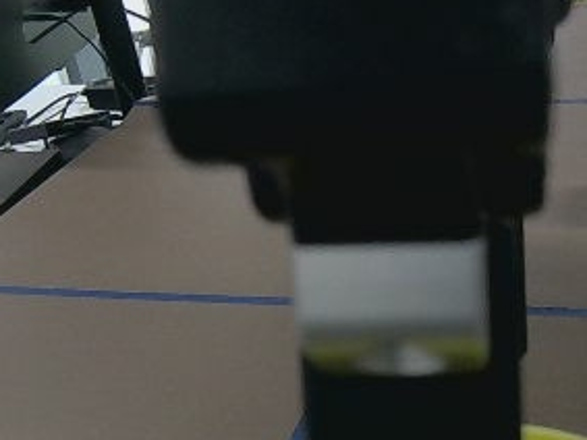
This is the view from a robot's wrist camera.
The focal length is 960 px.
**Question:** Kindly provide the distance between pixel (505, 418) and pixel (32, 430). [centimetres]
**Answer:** ~56.4 centimetres

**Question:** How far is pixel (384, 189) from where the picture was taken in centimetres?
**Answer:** ~9.0 centimetres

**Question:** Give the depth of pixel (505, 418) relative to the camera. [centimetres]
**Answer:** ~10.7 centimetres

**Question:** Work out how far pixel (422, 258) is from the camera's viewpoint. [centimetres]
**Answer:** ~9.2 centimetres

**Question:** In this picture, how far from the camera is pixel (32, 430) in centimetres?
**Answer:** ~62.7 centimetres

